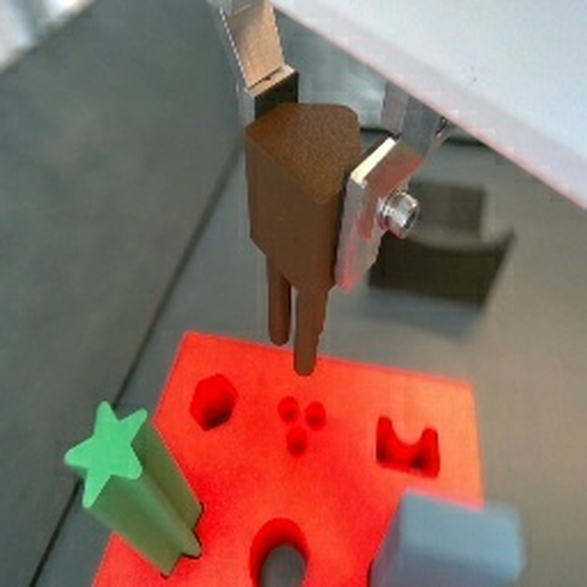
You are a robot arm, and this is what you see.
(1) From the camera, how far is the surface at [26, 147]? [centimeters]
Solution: 32.2 centimeters
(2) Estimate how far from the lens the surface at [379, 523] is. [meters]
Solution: 0.223 meters
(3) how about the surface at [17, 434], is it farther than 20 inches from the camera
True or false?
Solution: false
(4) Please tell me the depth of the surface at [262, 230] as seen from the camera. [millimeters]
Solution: 139 millimeters
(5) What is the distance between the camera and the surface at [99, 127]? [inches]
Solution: 14.7 inches
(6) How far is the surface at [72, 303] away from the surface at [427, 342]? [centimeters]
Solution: 33.0 centimeters
